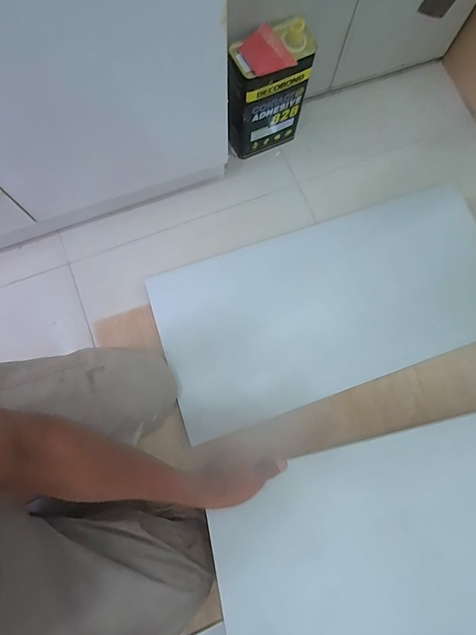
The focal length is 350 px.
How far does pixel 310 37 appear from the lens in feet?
2.362

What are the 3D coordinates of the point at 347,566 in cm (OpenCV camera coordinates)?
(15.7, 35.8, 50.7)

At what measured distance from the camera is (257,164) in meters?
0.913

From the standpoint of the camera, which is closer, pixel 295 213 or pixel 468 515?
pixel 468 515

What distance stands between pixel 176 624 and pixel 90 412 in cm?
34.6

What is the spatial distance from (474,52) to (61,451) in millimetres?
1290

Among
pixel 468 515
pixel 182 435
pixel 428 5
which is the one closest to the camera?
pixel 468 515

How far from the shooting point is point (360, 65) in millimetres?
923

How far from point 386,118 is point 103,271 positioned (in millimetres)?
868

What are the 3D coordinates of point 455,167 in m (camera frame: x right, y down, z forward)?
(0.586, -0.404, 0.952)

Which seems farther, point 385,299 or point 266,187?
point 266,187

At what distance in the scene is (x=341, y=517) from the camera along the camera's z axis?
54.0 centimetres

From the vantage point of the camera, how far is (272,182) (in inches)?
35.36

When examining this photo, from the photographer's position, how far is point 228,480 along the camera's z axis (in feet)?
1.696

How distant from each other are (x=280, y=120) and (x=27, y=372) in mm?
761

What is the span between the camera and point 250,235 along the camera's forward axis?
2.941ft

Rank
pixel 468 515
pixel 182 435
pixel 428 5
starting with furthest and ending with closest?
pixel 428 5
pixel 182 435
pixel 468 515

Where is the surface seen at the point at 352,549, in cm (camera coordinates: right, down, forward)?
(16.8, 34.0, 51.8)

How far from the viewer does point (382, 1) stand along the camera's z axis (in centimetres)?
78.2

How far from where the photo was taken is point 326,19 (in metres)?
0.763

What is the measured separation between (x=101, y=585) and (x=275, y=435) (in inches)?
15.36

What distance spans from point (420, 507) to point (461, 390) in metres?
0.343

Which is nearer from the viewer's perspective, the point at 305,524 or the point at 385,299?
the point at 305,524
